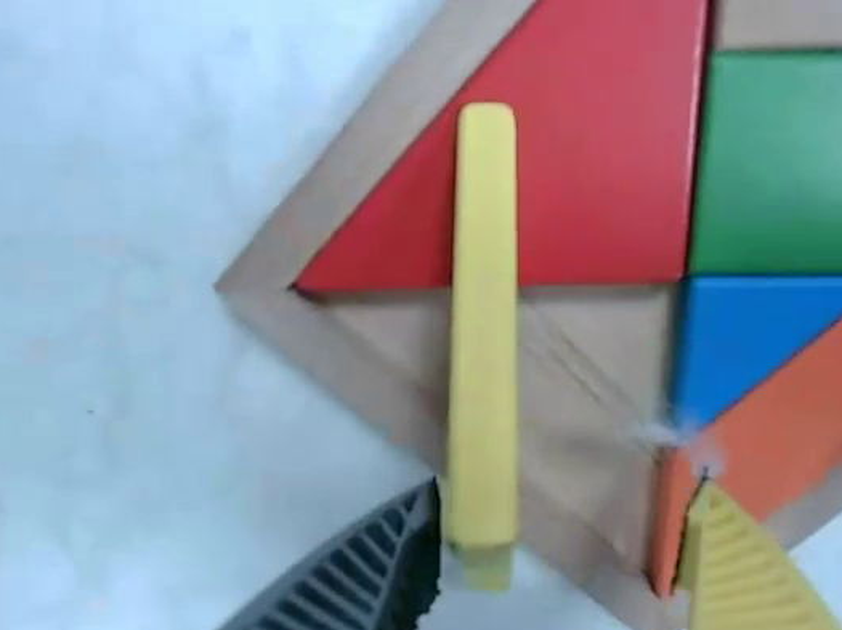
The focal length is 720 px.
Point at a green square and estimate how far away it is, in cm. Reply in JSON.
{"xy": [810, 132], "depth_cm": 11.7}
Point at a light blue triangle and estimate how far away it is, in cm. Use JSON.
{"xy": [746, 324], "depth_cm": 12.9}
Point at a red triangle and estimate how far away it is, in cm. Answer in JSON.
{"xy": [597, 76], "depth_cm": 11.5}
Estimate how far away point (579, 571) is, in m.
0.15
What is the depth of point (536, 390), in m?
0.14
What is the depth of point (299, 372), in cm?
14.5
